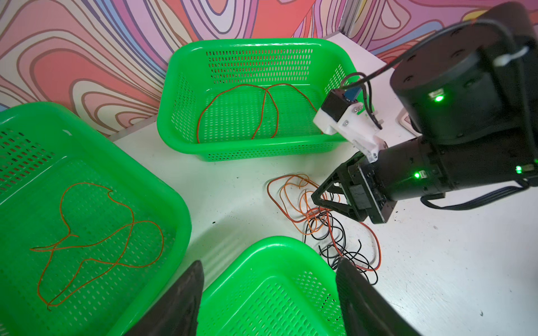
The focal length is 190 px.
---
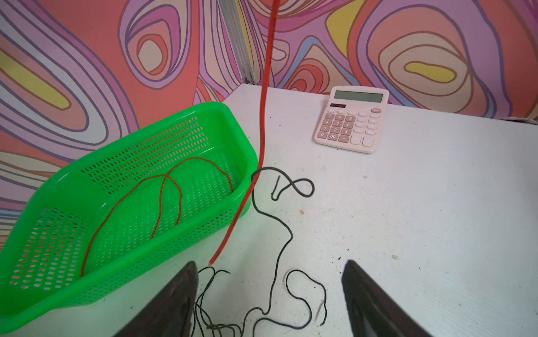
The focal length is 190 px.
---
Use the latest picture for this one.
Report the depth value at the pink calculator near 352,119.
15.3 inches

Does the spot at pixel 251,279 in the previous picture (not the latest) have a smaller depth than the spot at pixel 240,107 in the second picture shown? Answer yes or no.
yes

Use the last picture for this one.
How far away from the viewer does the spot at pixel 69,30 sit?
13.1 inches

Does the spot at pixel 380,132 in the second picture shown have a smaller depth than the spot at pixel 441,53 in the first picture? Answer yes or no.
no

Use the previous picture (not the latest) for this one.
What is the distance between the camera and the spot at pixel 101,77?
13.7 inches

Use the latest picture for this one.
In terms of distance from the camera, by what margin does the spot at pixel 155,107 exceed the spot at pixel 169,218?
4.7 inches

